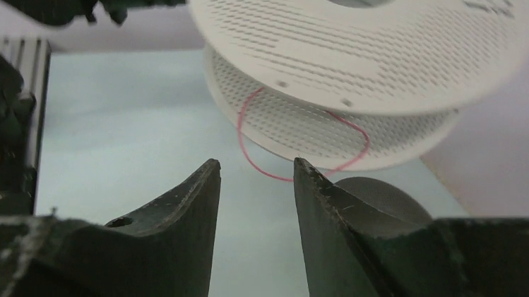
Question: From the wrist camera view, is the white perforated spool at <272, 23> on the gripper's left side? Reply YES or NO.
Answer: NO

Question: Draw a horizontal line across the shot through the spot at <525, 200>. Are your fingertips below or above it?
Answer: above

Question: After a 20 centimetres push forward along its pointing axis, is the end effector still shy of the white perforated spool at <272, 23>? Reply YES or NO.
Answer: NO

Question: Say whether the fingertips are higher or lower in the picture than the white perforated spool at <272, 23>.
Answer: lower

